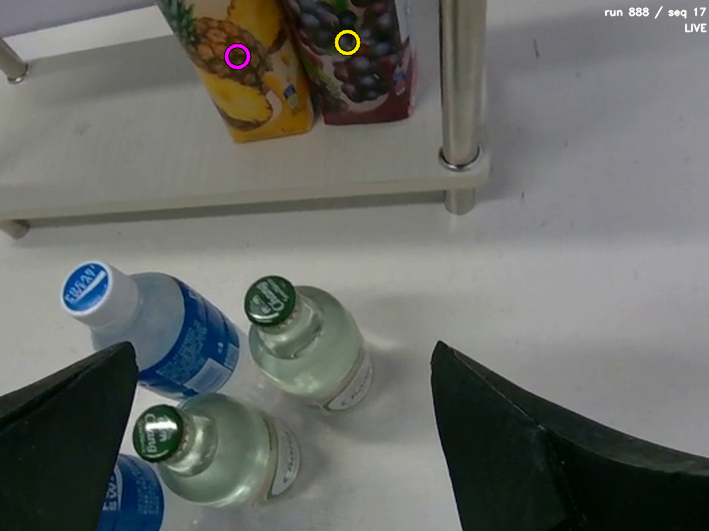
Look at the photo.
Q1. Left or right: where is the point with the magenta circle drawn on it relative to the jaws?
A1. left

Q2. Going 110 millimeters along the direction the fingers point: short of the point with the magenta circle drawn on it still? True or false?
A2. true

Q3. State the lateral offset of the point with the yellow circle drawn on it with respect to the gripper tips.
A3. right: 33 millimeters

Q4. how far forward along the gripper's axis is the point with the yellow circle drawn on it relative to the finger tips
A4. about 249 millimeters

